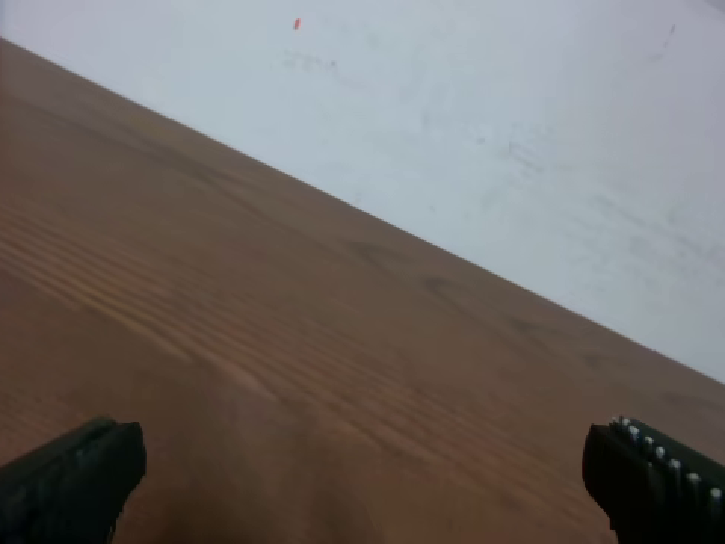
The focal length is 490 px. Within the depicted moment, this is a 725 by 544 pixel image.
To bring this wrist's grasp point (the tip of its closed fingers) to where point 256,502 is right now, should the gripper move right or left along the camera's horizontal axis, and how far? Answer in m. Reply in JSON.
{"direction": "left", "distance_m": 0.056}

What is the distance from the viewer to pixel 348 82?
0.551 meters

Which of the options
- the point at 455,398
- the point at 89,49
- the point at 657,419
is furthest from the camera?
the point at 89,49

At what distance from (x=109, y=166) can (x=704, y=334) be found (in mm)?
726

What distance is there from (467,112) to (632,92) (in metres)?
0.171

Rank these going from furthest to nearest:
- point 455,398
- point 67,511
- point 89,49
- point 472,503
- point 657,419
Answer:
point 89,49, point 657,419, point 455,398, point 472,503, point 67,511

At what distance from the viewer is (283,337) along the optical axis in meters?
0.370

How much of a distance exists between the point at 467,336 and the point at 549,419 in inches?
4.09

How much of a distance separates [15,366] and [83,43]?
1.553 feet

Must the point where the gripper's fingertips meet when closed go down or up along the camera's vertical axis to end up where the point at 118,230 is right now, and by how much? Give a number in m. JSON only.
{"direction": "up", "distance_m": 0.067}

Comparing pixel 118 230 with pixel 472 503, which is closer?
pixel 472 503

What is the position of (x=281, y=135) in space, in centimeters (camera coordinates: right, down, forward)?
(-9.7, -16.5, 59.4)

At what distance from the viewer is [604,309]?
2.068 feet

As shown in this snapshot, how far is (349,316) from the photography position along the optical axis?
426 millimetres

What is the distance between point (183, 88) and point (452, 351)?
438mm

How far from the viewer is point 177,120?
60.6cm

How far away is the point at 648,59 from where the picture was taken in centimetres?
49.4

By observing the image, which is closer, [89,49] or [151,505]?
[151,505]

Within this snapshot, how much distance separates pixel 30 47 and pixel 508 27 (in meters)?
0.560

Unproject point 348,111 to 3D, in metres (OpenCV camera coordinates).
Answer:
(-0.016, -0.186, 0.567)

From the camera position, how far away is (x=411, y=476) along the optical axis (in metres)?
0.310

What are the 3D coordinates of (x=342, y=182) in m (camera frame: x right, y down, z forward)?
(-0.025, -0.111, 0.609)

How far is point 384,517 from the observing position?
0.279 m

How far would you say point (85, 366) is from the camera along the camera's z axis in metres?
0.282

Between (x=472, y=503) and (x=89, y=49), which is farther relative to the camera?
(x=89, y=49)

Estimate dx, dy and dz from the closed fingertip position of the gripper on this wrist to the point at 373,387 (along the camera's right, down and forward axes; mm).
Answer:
(8, 52, 269)

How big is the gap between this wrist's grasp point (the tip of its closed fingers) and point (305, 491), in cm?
20.1
